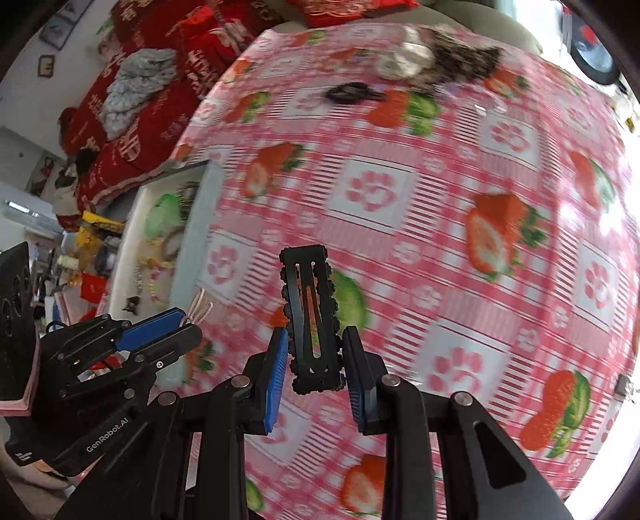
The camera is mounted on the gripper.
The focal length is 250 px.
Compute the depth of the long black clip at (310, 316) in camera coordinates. Roughly 135 millimetres from the viewpoint.
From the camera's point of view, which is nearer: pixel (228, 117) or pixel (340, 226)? Pixel (340, 226) is closer to the camera.
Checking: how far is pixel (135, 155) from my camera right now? Roughly 1048 millimetres.
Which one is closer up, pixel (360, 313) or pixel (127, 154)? Pixel (360, 313), I think.
